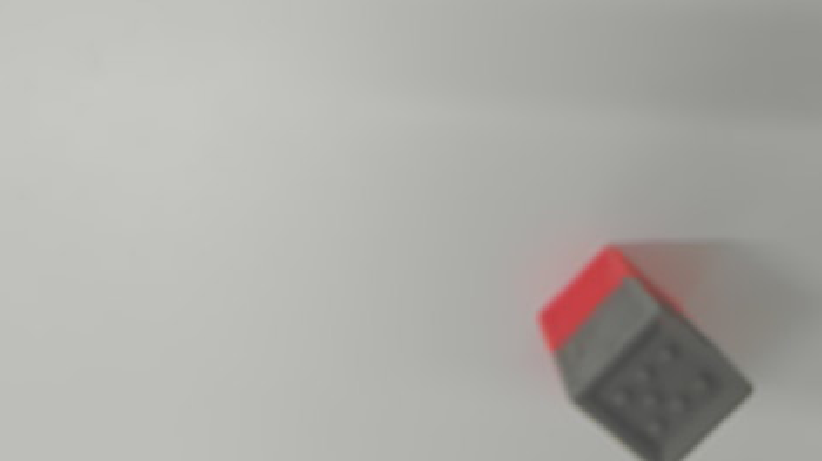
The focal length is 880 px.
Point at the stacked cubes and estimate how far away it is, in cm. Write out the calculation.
Location: (643, 362)
Edges: (585, 412), (683, 315)
Span in pixels = sqrt((683 - 585)^2 + (412 - 315)^2) = 138 px
Real span ≈ 5.7 cm
Distance from the camera = focal length * real span / span in pixels = 880 * 5.7 / 138 = 36.3 cm
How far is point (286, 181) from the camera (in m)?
0.447
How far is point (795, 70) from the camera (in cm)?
43.6
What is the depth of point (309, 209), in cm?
45.1
